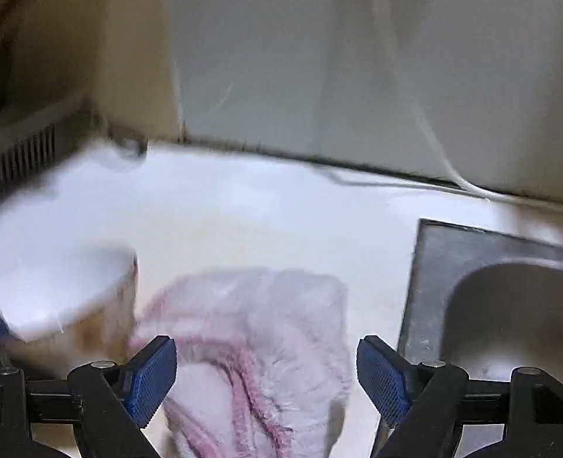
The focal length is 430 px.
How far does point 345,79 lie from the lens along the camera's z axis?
443mm

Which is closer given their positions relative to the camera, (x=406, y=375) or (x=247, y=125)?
(x=406, y=375)

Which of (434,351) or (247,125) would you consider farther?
(247,125)

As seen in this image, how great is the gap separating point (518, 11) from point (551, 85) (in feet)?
0.265

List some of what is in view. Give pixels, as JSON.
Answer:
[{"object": "cloth", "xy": [267, 360]}]

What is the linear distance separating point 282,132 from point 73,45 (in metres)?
0.319

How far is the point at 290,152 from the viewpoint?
1.688 ft

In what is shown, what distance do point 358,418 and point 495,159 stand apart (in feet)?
1.078

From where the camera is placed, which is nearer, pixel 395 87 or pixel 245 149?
pixel 395 87

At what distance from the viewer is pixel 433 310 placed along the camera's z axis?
312 millimetres

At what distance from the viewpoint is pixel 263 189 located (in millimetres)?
456

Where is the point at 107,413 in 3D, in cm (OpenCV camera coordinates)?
(-3.2, 3.4, 7.1)

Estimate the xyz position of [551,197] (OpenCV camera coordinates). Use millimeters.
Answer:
(304, -36, 425)

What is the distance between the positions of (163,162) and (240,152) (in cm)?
9.5

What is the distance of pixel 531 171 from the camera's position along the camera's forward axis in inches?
16.54

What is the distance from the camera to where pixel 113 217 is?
41.0 cm

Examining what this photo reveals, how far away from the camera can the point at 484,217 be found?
416 mm

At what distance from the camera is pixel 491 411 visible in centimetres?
7.9
